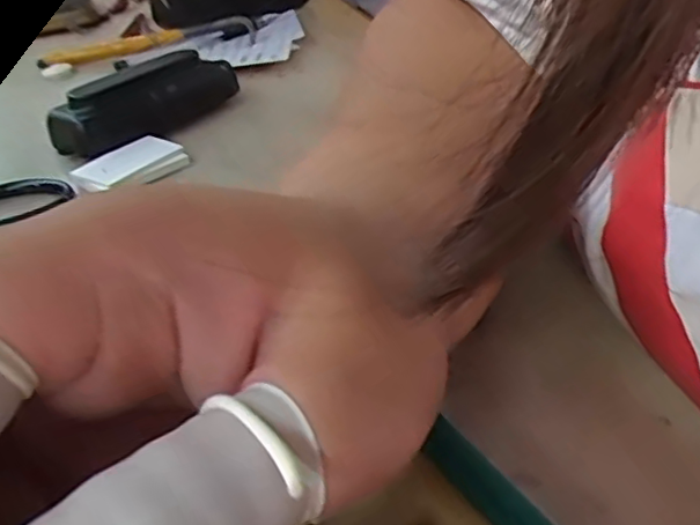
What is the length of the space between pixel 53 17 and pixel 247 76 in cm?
21.5

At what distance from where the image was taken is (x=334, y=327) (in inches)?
4.11

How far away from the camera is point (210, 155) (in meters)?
0.37

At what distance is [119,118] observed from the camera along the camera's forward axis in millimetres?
359

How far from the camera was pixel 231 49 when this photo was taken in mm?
523

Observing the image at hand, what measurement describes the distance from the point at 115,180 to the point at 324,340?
0.27 metres

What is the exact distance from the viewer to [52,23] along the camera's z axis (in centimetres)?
54.8

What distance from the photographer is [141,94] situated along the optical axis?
0.37m

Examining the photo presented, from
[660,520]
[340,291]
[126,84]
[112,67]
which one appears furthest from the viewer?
[112,67]

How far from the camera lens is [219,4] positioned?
54.2cm

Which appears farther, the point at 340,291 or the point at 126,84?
the point at 126,84

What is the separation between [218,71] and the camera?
16.01 inches

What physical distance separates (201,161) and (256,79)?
0.10m

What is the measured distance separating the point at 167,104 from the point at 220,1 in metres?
0.20

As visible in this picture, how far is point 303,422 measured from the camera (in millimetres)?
94

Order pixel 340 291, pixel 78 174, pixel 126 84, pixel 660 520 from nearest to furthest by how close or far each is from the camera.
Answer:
pixel 340 291 → pixel 660 520 → pixel 78 174 → pixel 126 84

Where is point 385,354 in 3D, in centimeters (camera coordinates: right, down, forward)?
(0.5, 1.4, 10.4)

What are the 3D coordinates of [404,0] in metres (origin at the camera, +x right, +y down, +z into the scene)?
(0.023, -0.109, 0.289)

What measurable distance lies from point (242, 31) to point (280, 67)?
0.09 m

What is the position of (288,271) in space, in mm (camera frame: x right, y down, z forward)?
(-9, 1, 107)

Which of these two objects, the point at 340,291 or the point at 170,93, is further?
the point at 170,93

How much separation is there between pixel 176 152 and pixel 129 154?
25 millimetres
